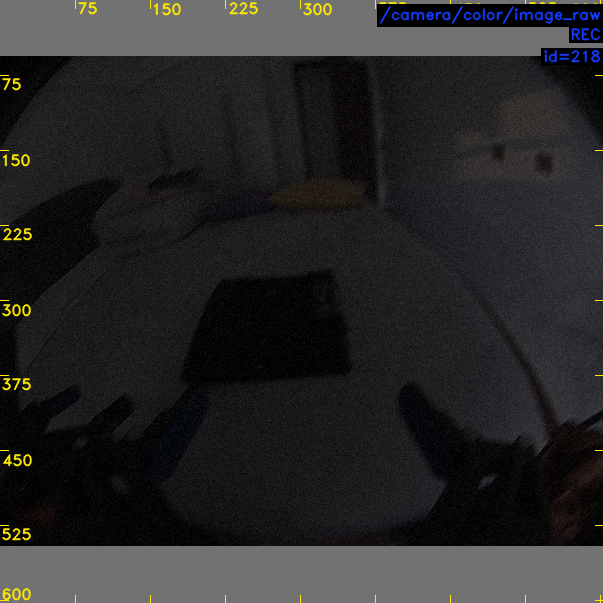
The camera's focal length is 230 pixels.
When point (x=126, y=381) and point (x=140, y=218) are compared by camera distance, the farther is point (x=140, y=218).
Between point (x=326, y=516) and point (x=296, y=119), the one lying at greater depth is point (x=296, y=119).
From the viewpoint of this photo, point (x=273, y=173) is 252.8cm away.
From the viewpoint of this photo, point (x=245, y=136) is 212.9cm away.
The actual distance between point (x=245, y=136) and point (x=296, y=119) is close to 79.2cm.
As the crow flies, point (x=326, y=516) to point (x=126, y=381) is 38.6cm.
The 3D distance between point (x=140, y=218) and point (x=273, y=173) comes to 220.8cm.
